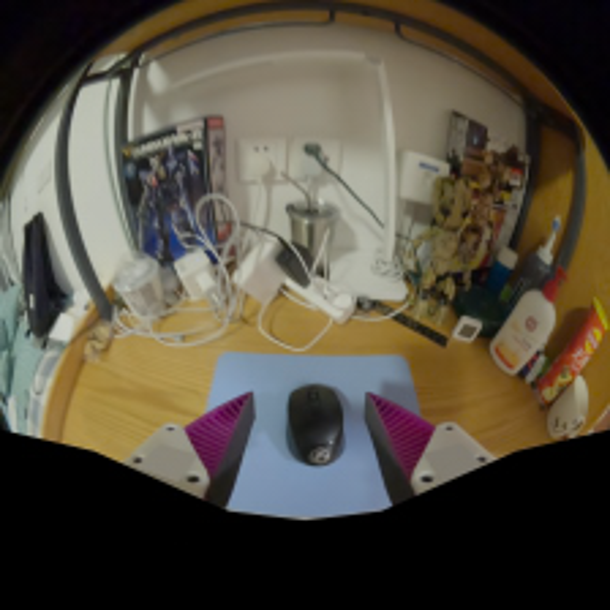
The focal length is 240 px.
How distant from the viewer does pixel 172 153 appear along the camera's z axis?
282 mm

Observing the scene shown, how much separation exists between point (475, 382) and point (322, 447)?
0.258 m

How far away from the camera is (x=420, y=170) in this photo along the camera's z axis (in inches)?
12.57

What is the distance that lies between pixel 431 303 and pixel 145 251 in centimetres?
56.2

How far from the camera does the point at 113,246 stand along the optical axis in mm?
471

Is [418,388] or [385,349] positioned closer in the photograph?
[418,388]

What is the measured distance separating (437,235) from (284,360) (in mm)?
315

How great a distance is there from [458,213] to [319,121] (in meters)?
0.277

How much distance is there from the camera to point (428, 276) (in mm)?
351

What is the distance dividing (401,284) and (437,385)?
0.643 feet

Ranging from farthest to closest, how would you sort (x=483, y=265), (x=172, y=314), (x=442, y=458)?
(x=483, y=265) → (x=172, y=314) → (x=442, y=458)

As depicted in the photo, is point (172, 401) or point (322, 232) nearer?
point (172, 401)

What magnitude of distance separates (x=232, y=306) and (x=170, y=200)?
23.0 cm

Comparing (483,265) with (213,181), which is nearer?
(213,181)

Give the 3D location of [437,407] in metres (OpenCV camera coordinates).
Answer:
(0.175, 0.136, 0.259)

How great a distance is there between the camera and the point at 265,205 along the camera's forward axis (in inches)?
16.83

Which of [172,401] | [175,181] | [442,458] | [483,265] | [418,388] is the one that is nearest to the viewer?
[442,458]

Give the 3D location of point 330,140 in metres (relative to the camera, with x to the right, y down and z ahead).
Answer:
(0.044, -0.285, 0.341)

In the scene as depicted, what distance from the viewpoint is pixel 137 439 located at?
0.208 metres

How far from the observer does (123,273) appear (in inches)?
12.47

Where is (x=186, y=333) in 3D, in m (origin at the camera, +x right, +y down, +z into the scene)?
(-0.186, 0.046, 0.338)

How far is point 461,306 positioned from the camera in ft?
1.203

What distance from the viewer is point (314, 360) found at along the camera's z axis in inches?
12.46
